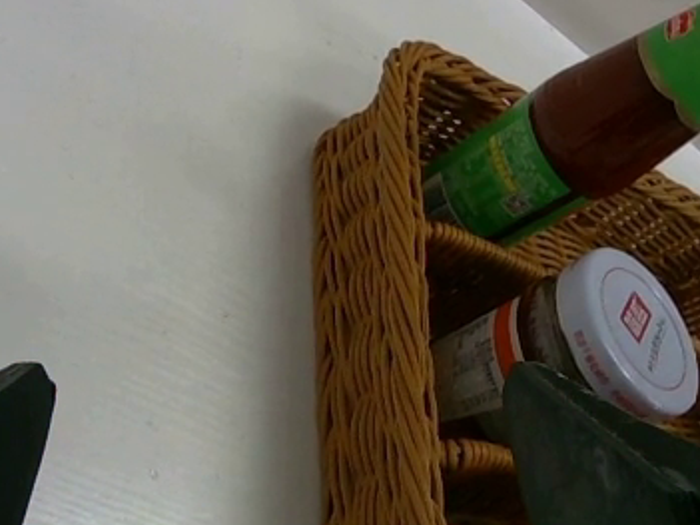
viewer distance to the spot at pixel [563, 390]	5 inches
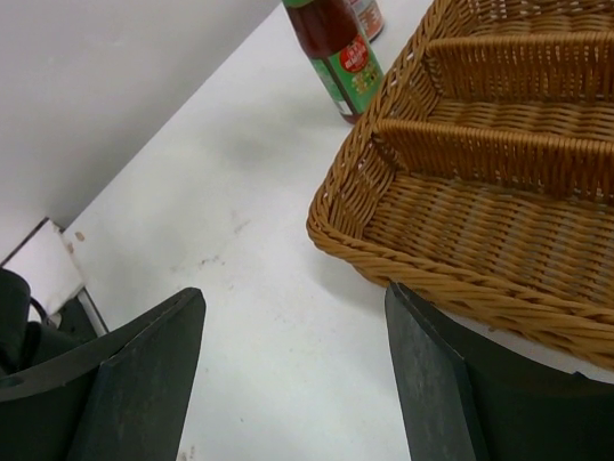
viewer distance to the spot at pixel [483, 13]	15 inches
